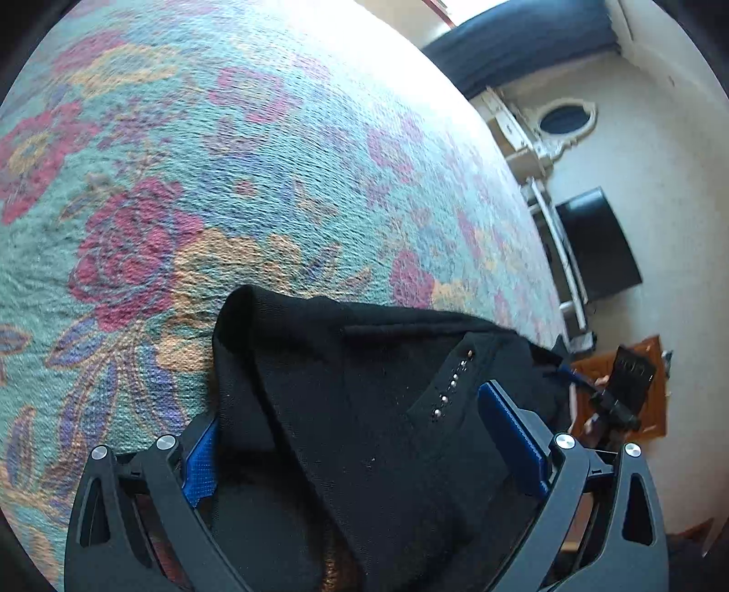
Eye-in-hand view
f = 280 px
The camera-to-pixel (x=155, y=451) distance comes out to 59 millimetres.
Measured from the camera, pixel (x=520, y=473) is 70 millimetres away.
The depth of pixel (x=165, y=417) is 78 millimetres.
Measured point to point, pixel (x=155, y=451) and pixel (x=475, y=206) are 446 millimetres apart.
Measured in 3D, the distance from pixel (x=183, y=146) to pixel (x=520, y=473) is 204 millimetres.
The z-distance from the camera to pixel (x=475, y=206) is 383 millimetres.
